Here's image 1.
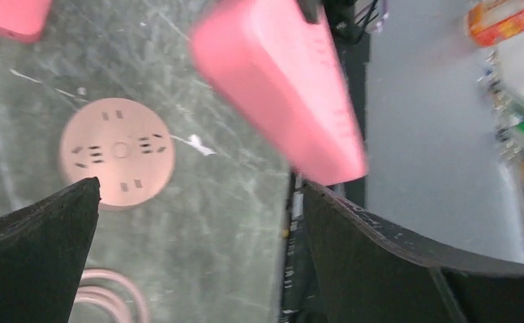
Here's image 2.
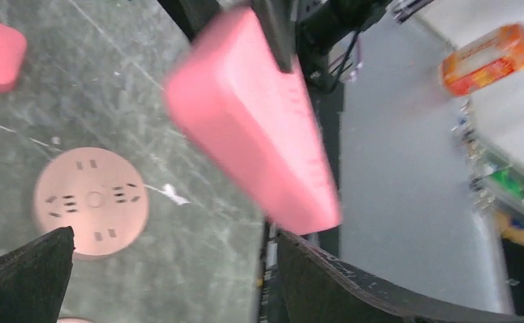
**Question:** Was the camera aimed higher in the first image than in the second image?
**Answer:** no

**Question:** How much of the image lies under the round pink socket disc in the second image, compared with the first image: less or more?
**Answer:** less

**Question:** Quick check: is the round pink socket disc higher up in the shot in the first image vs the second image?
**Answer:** yes

